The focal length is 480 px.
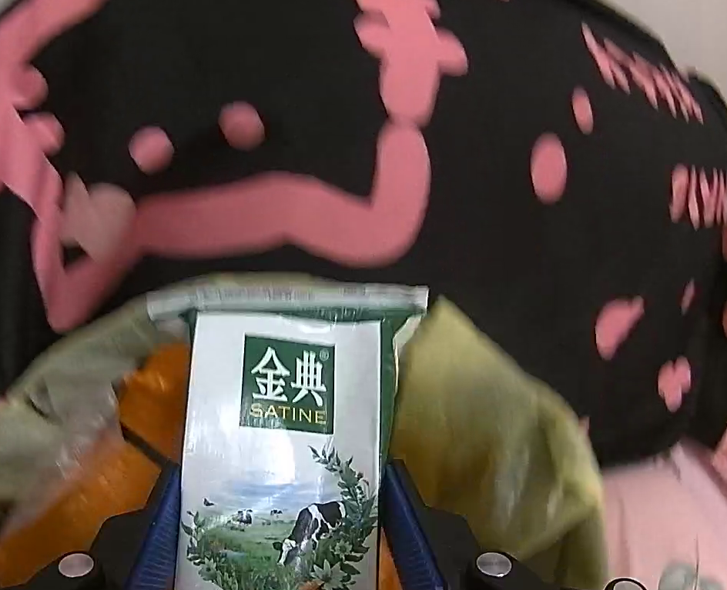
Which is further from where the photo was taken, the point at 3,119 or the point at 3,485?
the point at 3,119

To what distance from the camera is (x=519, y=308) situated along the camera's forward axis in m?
0.346

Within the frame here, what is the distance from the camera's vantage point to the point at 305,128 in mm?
224

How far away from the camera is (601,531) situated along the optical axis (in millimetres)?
107

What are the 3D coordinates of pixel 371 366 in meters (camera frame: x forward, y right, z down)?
(0.124, 0.002, 0.019)

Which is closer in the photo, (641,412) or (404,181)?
(404,181)

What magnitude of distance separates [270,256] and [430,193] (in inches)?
3.77

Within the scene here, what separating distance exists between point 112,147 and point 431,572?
8.68 inches

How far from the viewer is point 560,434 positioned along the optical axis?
0.422 ft

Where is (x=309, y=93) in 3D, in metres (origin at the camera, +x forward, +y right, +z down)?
(0.223, -0.023, -0.101)

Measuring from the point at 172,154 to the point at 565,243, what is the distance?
0.285 m

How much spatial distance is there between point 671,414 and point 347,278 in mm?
613

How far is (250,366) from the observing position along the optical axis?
11.6 centimetres

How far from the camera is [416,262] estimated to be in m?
0.272

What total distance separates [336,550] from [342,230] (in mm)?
175

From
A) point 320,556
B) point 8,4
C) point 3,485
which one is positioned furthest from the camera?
point 8,4

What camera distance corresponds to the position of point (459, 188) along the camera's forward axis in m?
0.274

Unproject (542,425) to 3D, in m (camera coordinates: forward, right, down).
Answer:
(0.133, 0.055, 0.037)

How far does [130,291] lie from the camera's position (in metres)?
0.237

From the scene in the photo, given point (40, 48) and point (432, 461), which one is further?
point (40, 48)

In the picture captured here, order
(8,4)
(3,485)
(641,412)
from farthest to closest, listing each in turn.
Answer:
(641,412)
(8,4)
(3,485)

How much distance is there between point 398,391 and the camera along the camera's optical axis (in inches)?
6.30
